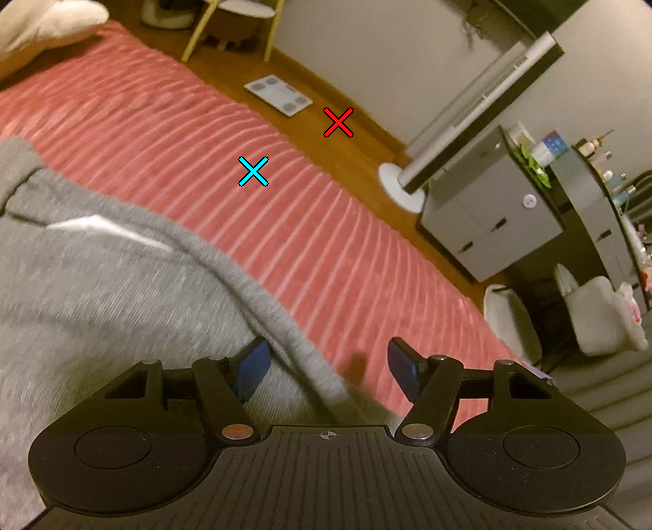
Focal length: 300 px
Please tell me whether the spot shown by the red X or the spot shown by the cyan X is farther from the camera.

the spot shown by the red X

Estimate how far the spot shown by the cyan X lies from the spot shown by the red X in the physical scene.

about 125.4 cm

